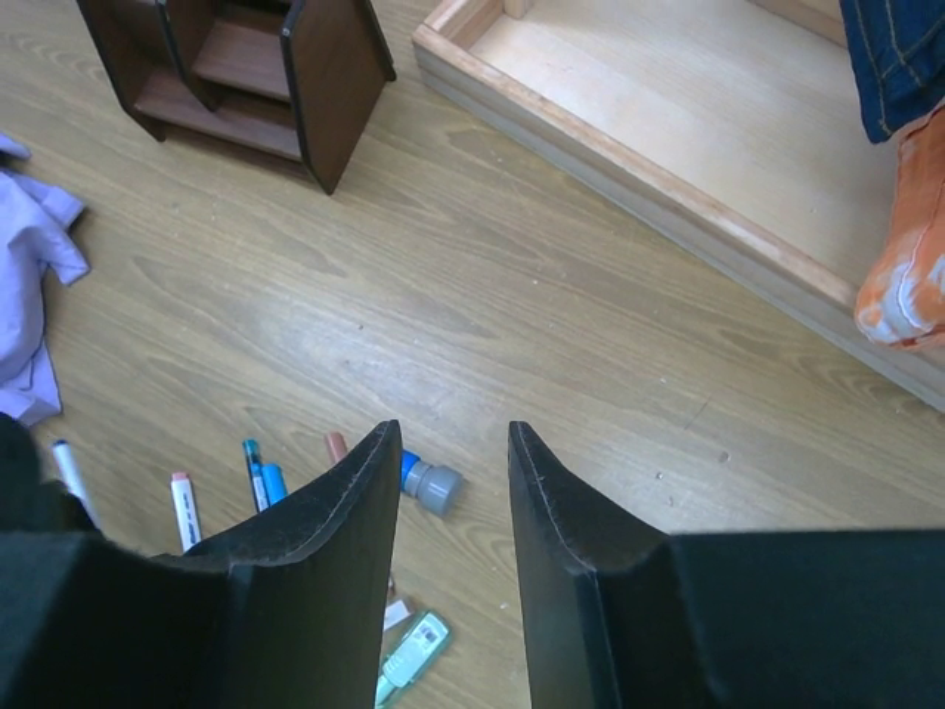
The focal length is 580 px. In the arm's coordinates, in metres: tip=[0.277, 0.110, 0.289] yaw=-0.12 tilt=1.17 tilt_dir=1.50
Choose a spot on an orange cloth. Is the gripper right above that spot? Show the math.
Orange cloth: at (901, 303)
Where the gripper would land: (513, 497)
Error right in the image ≈ 0.223 m
Error up in the image ≈ 0.093 m
Image right, in the arm's axes = (cos(yaw), sin(yaw)) = (cos(-0.12), sin(-0.12)) = (0.993, -0.120)
Image up, in the arm's axes = (-sin(yaw), cos(yaw)) = (0.120, 0.993)
Move = error right · image right + error up · image up = 0.223 · (0.993, -0.120) + 0.093 · (0.120, 0.993) = (0.233, 0.066) m
Target = tip + move = (0.277, 0.110) + (0.233, 0.066) = (0.510, 0.176) m
Distance to move = √(0.233² + 0.066²) = 0.242 m
Lined up (within 0.02 m)? 0.242 ≥ 0.02, so no
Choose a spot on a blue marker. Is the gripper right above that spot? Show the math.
Blue marker: at (251, 449)
Where the gripper would land: (513, 497)
Error right in the image ≈ -0.196 m
Error up in the image ≈ 0.039 m
Image right, in the arm's axes = (cos(yaw), sin(yaw)) = (cos(-0.12), sin(-0.12)) = (0.993, -0.120)
Image up, in the arm's axes = (-sin(yaw), cos(yaw)) = (0.120, 0.993)
Move = error right · image right + error up · image up = -0.196 · (0.993, -0.120) + 0.039 · (0.120, 0.993) = (-0.190, 0.062) m
Target = tip + move = (0.277, 0.110) + (-0.190, 0.062) = (0.087, 0.172) m
Distance to move = √((-0.190)² + 0.062²) = 0.200 m
Lined up (within 0.02 m)? 0.200 ≥ 0.02, so no
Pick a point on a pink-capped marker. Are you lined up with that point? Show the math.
Pink-capped marker: at (182, 494)
Where the gripper would land: (513, 497)
Error right in the image ≈ -0.250 m
Error up in the image ≈ 0.007 m
Image right, in the arm's axes = (cos(yaw), sin(yaw)) = (cos(-0.12), sin(-0.12)) = (0.993, -0.120)
Image up, in the arm's axes = (-sin(yaw), cos(yaw)) = (0.120, 0.993)
Move = error right · image right + error up · image up = -0.250 · (0.993, -0.120) + 0.007 · (0.120, 0.993) = (-0.247, 0.037) m
Target = tip + move = (0.277, 0.110) + (-0.247, 0.037) = (0.030, 0.147) m
Distance to move = √((-0.247)² + 0.037²) = 0.250 m
Lined up (within 0.02 m)? 0.250 ≥ 0.02, so no
